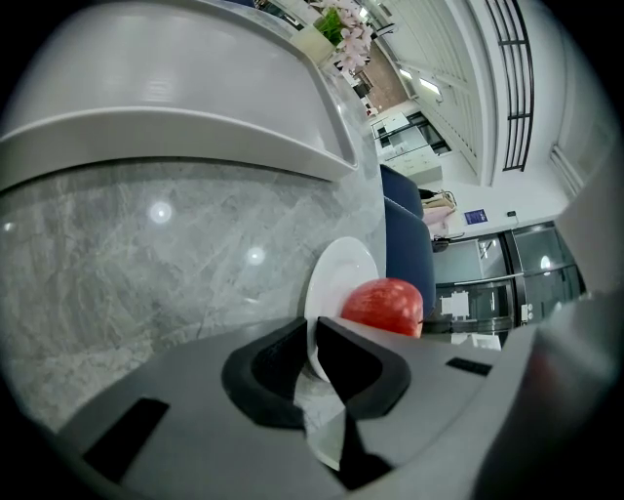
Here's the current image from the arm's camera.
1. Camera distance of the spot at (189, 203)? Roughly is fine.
approx. 6 centimeters
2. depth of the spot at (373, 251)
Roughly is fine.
approx. 24 centimeters
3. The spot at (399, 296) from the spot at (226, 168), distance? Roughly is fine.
approx. 17 centimeters
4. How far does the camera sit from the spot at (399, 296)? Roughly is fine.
approx. 12 centimeters
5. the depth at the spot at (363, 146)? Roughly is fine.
approx. 33 centimeters
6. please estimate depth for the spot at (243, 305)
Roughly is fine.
approx. 8 centimeters
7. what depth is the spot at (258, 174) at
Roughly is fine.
approx. 10 centimeters
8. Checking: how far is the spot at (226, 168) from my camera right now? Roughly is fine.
approx. 8 centimeters
